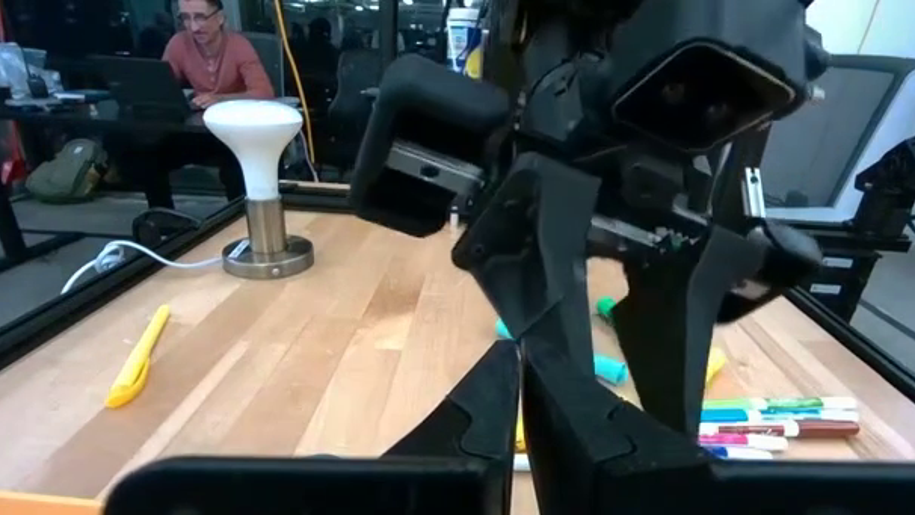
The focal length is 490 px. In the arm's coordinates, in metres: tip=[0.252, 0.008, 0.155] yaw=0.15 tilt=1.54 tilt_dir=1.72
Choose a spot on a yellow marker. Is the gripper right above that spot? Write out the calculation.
Yellow marker: pixel (130, 379)
Spot straight below the gripper: below the image
Gap right in the image ~ -0.250 m
Gap up in the image ~ 0.202 m
Image right, in the arm's axes = (cos(yaw), sin(yaw)) = (cos(0.15), sin(0.15)) = (0.989, 0.149)
Image up, in the arm's axes = (-sin(yaw), cos(yaw)) = (-0.149, 0.989)
Move = gap right * image right + gap up * image up = -0.250 * (0.989, 0.149) + 0.202 * (-0.149, 0.989) = (-0.277, 0.163) m
Target = tip + move = (0.252, 0.008) + (-0.277, 0.163) = (-0.025, 0.171) m
Distance to move = sqrt((-0.277)**2 + 0.163**2) = 0.321 m
Lined up (within 0.02 m)? 0.321 >= 0.02, so no
